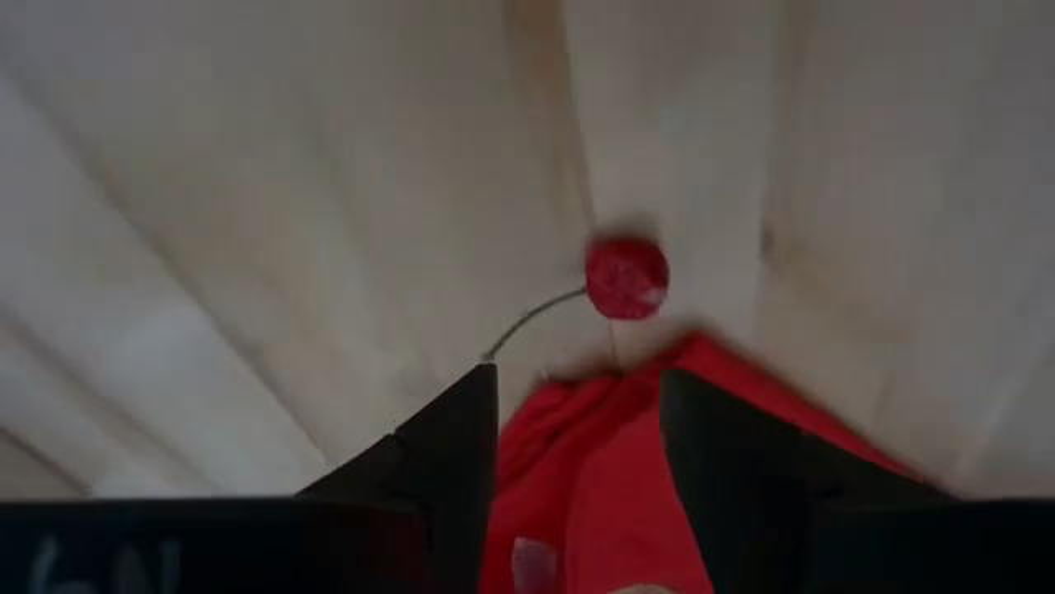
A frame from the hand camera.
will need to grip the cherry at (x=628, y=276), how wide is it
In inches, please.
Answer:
0.9 inches
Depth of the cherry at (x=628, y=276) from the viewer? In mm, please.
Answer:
145 millimetres
